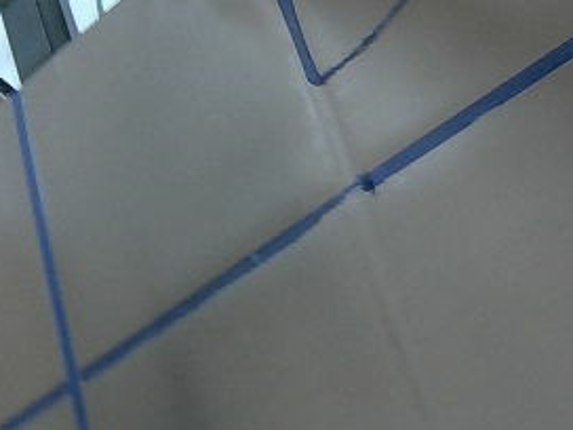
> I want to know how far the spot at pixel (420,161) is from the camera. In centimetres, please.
52.8 centimetres
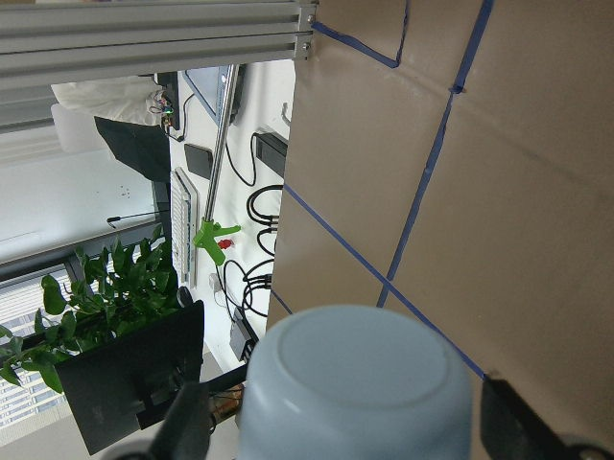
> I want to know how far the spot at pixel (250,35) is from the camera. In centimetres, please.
48.1 centimetres
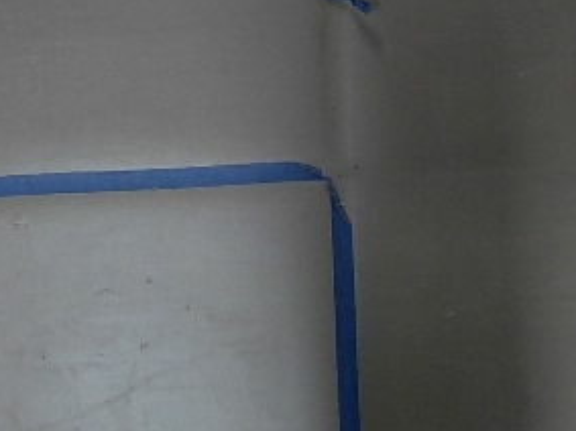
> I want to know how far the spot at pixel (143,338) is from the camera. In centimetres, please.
47.1 centimetres
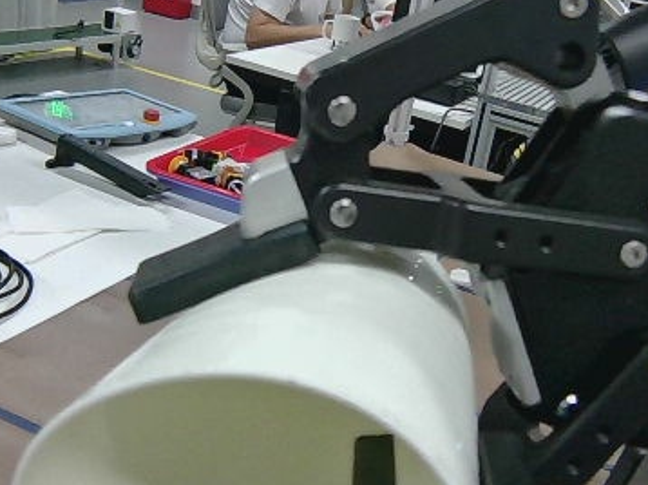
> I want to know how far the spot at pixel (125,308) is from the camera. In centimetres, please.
83.2 centimetres
